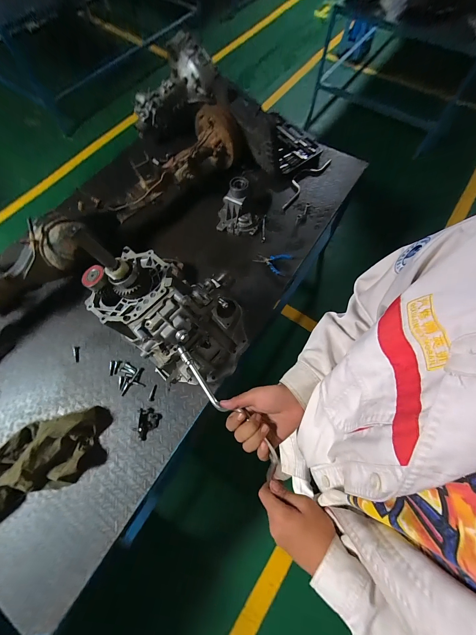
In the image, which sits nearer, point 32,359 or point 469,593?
point 469,593

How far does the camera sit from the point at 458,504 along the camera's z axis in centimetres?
19.2

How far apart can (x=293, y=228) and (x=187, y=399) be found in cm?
82.2

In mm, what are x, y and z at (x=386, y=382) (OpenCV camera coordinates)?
(160, 71, 269)

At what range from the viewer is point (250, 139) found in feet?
3.284

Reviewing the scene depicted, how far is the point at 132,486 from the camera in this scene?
0.726 metres

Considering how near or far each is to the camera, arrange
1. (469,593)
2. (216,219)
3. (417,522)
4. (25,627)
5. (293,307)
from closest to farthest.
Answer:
(469,593)
(417,522)
(25,627)
(216,219)
(293,307)

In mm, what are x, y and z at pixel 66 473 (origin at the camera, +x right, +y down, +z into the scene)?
(-473, 431, 687)

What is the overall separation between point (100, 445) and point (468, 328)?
0.918 metres

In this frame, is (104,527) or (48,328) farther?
(48,328)

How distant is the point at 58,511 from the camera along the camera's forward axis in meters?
0.698

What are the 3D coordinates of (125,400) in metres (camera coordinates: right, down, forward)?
(-0.368, 0.272, 0.812)

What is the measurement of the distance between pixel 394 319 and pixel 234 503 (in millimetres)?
1390

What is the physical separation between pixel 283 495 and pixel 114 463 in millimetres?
584

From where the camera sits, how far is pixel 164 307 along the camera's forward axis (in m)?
0.517

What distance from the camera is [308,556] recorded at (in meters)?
0.354

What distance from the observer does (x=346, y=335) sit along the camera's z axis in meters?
0.425

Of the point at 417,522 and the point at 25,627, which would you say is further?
the point at 25,627

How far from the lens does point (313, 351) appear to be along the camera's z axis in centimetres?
45.2

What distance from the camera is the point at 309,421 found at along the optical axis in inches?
15.88

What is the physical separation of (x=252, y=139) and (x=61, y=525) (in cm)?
143.6

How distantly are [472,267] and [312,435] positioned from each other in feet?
1.027

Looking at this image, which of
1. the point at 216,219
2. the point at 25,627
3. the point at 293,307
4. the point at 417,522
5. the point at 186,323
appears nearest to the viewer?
the point at 417,522
